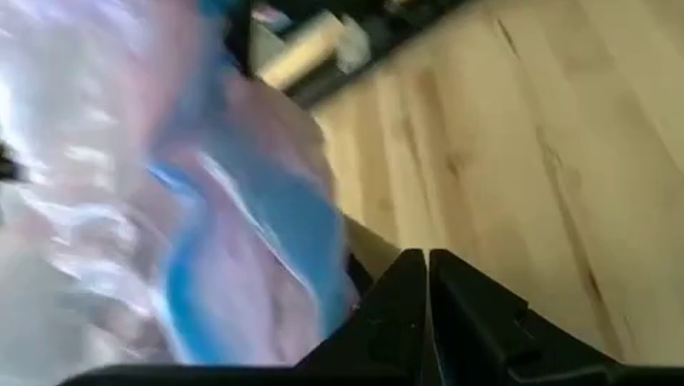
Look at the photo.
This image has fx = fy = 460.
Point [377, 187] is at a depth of 56 centimetres.
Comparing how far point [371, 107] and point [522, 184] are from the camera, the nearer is point [522, 184].
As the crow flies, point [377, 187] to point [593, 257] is 26 centimetres.
